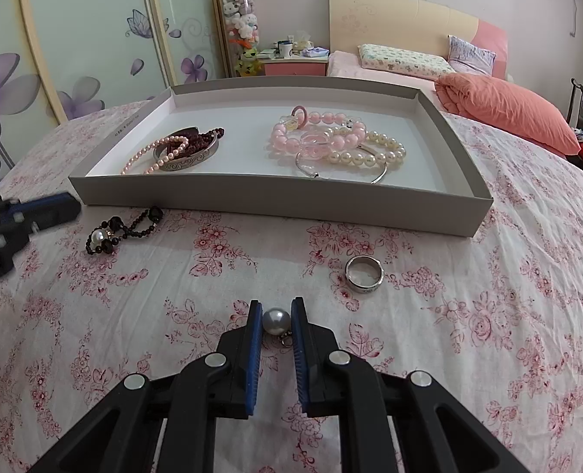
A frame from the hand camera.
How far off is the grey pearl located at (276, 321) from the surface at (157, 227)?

Around 4.4 inches

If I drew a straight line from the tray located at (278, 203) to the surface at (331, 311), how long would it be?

Around 2.7 inches

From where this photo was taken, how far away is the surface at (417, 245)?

Around 6.0 inches

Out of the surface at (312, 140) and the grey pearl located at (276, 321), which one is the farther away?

The surface at (312, 140)

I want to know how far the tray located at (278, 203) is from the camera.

Around 6.2 inches

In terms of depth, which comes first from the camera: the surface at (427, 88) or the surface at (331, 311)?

The surface at (331, 311)

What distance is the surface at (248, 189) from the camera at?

Around 5.9 inches

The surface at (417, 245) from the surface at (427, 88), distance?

Around 58.4 inches

